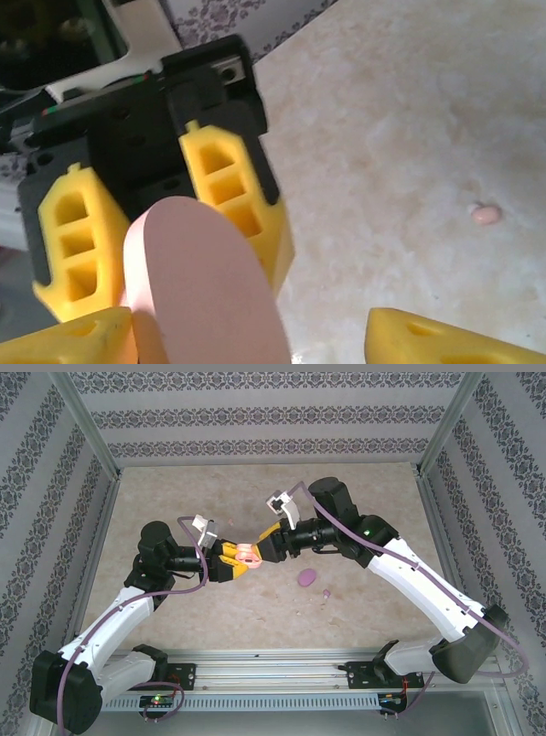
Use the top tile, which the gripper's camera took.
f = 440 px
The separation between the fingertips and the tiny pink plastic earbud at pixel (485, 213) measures 36.5cm.
